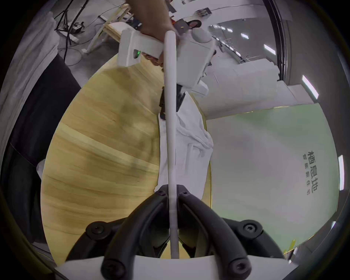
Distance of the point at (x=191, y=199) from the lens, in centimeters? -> 7.5cm
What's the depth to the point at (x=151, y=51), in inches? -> 6.1in
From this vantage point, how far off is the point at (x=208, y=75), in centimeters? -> 60.3cm
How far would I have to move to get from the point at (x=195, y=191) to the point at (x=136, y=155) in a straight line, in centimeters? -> 30.8cm
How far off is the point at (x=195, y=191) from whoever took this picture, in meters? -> 0.393m
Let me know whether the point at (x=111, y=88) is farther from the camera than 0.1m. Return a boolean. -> true
